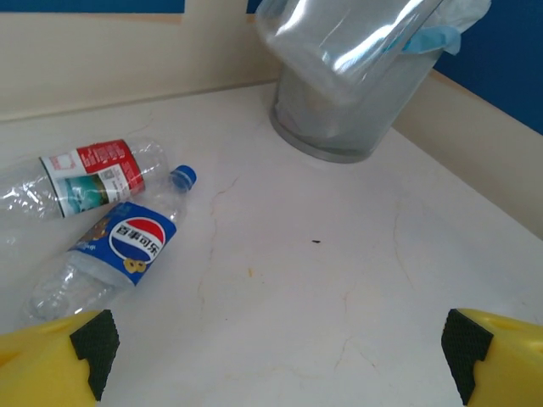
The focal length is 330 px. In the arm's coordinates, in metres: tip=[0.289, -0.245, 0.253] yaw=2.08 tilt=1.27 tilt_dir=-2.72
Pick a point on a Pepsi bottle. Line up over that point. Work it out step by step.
Pepsi bottle: pixel (112, 256)
Where the gripper would land: below the image
Gap right in the image ≈ -0.103 m
Gap up in the image ≈ 0.141 m
Image right, in the arm's axes = (cos(yaw), sin(yaw)) = (cos(2.08), sin(2.08)) = (-0.487, 0.873)
Image up, in the arm's axes = (-sin(yaw), cos(yaw)) = (-0.873, -0.487)
Move = gap right × image right + gap up × image up = -0.103 × (-0.487, 0.873) + 0.141 × (-0.873, -0.487) = (-0.073, -0.159) m
New position = tip + move = (0.289, -0.245) + (-0.073, -0.159) = (0.216, -0.404) m
Length of the move = √((-0.073)² + (-0.159)²) = 0.175 m
Already lined up (within 0.02 m)? 0.175 ≥ 0.02, so no
